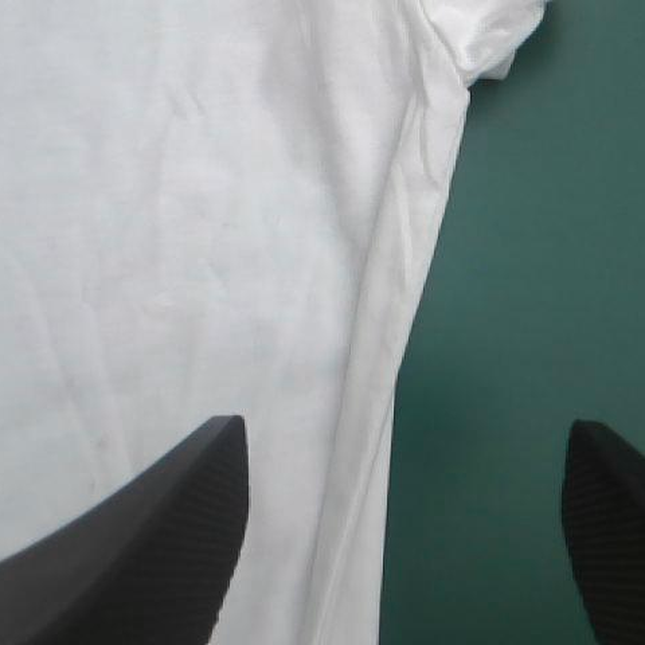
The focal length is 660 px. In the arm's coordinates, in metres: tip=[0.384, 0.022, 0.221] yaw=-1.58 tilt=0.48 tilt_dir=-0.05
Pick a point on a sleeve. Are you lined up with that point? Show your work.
Sleeve: at (480, 32)
Going straight down, the gripper lands at: (392, 415)
Error right in the picture: about 0.033 m
Error up in the picture: about 0.157 m
Picture right, in the arm's axes = (cos(yaw), sin(yaw)) = (cos(-1.58), sin(-1.58)) = (-0.009, -1.000)
Picture up, in the arm's axes = (-sin(yaw), cos(yaw)) = (1.000, -0.009)
Move = error right * picture right + error up * picture up = 0.033 * (-0.009, -1.000) + 0.157 * (1.000, -0.009) = (0.157, -0.034) m
New position = tip + move = (0.384, 0.022) + (0.157, -0.034) = (0.541, -0.012) m
Distance to move = sqrt(0.157^2 + (-0.034)^2) = 0.161 m
Lined up (within 0.02 m)? 0.161 >= 0.02, so no
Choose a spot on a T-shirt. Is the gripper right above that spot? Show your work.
T-shirt: at (211, 178)
Going straight down, the gripper lands at: (392, 415)
Error right in the picture: about -0.075 m
Error up in the picture: about 0.092 m
Picture right, in the arm's axes = (cos(yaw), sin(yaw)) = (cos(-1.58), sin(-1.58)) = (-0.009, -1.000)
Picture up, in the arm's axes = (-sin(yaw), cos(yaw)) = (1.000, -0.009)
Move = error right * picture right + error up * picture up = -0.075 * (-0.009, -1.000) + 0.092 * (1.000, -0.009) = (0.093, 0.074) m
New position = tip + move = (0.384, 0.022) + (0.093, 0.074) = (0.477, 0.096) m
Distance to move = sqrt(0.093^2 + 0.074^2) = 0.119 m
Lined up (within 0.02 m)? 0.119 >= 0.02, so no
